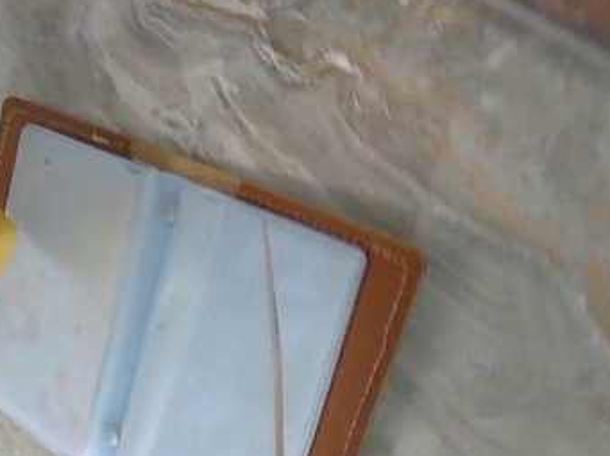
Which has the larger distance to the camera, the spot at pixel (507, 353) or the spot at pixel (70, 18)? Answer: spot at pixel (70, 18)
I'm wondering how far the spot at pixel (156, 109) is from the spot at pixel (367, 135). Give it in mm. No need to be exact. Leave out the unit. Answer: 69
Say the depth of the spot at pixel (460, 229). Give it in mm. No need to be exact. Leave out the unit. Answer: 164
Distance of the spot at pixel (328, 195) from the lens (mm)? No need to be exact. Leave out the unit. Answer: 181
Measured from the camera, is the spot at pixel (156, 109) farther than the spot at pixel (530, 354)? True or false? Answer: True.
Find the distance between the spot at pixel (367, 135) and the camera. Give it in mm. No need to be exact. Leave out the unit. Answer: 176
